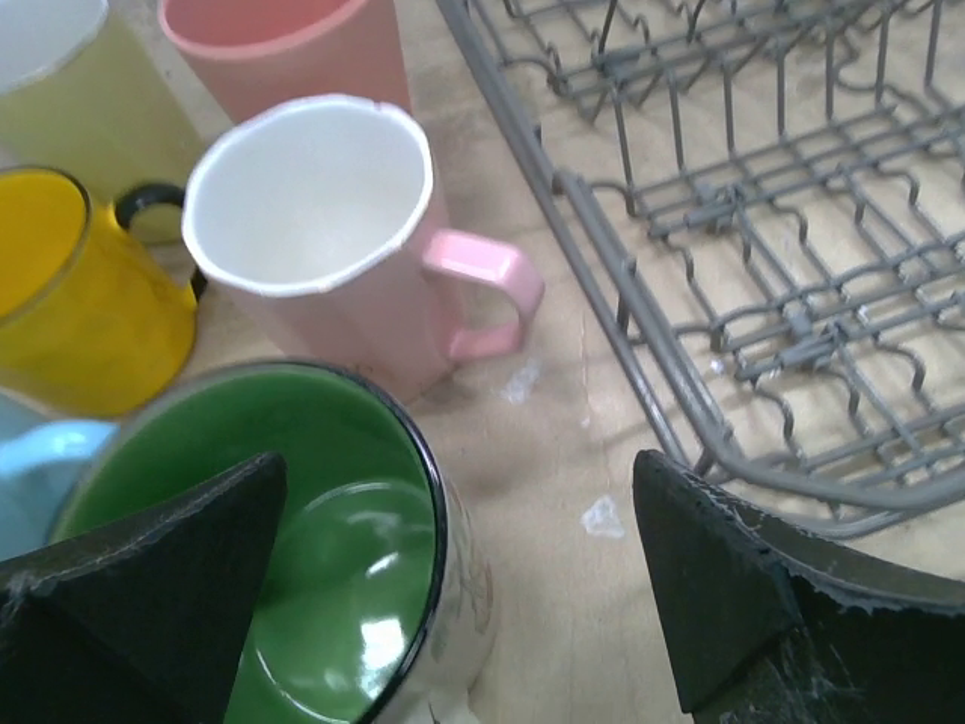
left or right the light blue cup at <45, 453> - Left.
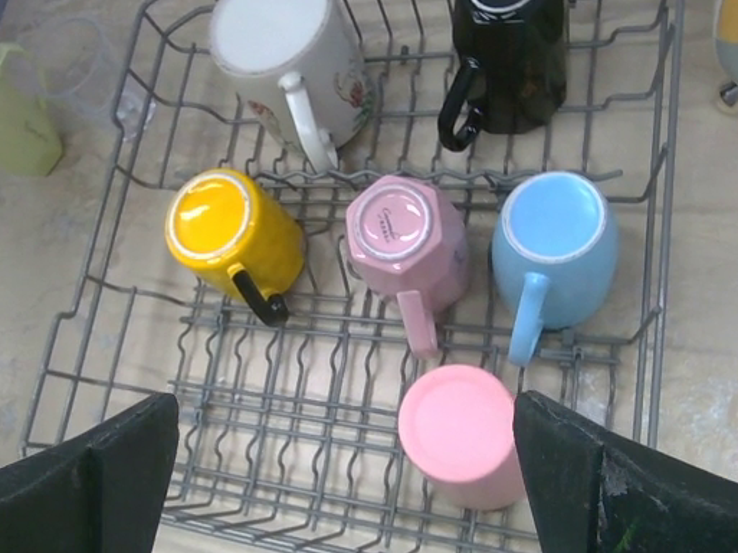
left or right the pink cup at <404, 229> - Right.
